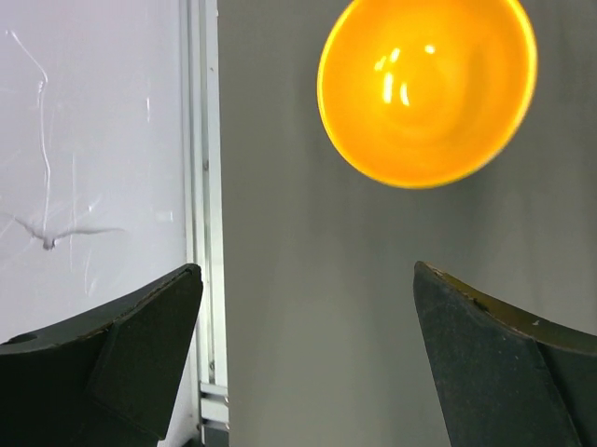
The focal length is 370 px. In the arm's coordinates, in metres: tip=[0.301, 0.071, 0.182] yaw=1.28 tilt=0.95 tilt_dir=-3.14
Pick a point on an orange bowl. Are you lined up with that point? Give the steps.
Orange bowl: at (425, 81)
Where the gripper would land if lowered straight down: (383, 251)
Gap right in the image ≈ 0.040 m
Gap up in the image ≈ 0.106 m
Image right, in the arm's axes = (cos(yaw), sin(yaw)) = (cos(1.28), sin(1.28)) = (0.287, 0.958)
Image up, in the arm's axes = (-sin(yaw), cos(yaw)) = (-0.958, 0.287)
Move = gap right * image right + gap up * image up = 0.040 * (0.287, 0.958) + 0.106 * (-0.958, 0.287) = (-0.090, 0.069) m
New position = tip + move = (0.301, 0.071) + (-0.090, 0.069) = (0.211, 0.140) m
Length of the move = sqrt((-0.090)^2 + 0.069^2) = 0.113 m
Lined up (within 0.02 m)? 0.113 >= 0.02, so no
